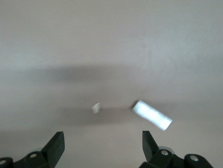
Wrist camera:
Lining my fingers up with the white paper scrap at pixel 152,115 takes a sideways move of 3.2 inches right.
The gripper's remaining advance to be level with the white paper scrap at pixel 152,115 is 2.9 inches.
